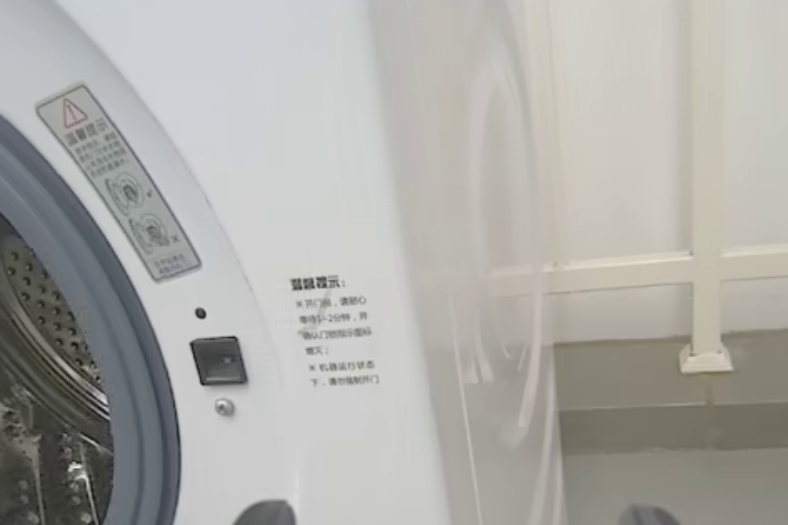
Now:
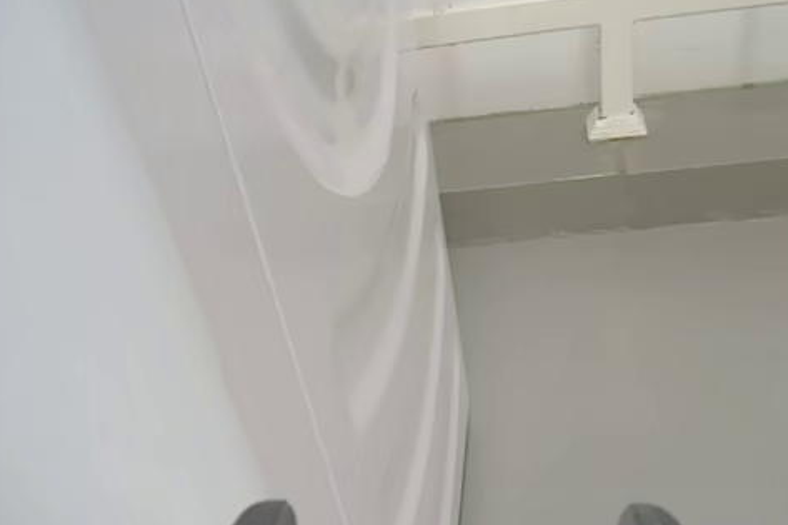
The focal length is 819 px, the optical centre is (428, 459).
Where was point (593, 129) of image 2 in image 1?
[685, 363]
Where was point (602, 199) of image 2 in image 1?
[693, 422]
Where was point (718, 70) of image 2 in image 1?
out of view
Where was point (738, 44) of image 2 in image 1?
out of view
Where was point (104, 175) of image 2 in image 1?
[421, 471]
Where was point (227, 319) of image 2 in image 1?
out of view
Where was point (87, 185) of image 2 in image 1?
[411, 475]
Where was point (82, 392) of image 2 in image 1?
out of view
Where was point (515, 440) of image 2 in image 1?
out of view
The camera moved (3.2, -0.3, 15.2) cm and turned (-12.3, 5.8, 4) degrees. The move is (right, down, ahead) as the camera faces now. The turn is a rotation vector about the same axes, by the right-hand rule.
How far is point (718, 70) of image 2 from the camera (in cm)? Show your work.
Same point in image 1: out of view, so can't triangulate
Depth ≈ 113.6 cm
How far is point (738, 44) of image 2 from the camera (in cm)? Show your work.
Same point in image 1: out of view, so can't triangulate
Depth ≈ 111.1 cm
